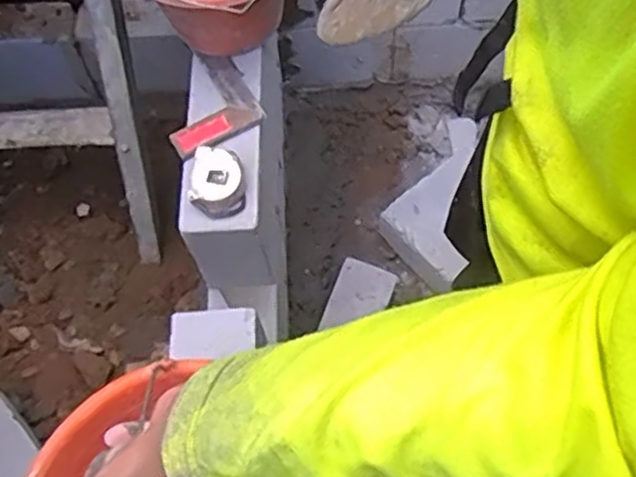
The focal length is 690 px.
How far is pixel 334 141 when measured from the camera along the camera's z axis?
1.424 metres

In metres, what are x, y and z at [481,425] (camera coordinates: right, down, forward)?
(0.063, 0.069, 0.271)

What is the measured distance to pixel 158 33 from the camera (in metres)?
1.339

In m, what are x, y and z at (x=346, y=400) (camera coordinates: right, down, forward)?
(0.013, 0.067, 0.304)

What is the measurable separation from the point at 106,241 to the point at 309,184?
0.414 metres

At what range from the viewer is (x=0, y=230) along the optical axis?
1.435m

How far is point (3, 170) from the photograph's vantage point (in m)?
1.477

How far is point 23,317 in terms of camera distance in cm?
135.2

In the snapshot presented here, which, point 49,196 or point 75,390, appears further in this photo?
point 49,196

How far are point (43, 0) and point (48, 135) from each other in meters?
0.384

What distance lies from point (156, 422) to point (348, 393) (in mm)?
131

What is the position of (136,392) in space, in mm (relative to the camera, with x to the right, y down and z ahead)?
(-161, 134, 653)

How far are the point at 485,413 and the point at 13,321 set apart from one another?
1.250 metres

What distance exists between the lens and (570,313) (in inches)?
10.43

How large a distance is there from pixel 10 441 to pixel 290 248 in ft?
1.774

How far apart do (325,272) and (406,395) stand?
1021mm

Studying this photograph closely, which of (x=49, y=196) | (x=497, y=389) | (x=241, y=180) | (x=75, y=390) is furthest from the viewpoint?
(x=49, y=196)

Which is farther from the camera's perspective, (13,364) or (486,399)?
(13,364)

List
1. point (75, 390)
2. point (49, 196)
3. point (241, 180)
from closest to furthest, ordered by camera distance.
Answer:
point (241, 180) < point (75, 390) < point (49, 196)

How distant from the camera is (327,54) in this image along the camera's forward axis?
134.4cm

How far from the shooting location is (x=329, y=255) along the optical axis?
52.38 inches

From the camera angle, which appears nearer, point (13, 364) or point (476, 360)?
point (476, 360)

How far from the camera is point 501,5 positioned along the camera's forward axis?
1.223 meters
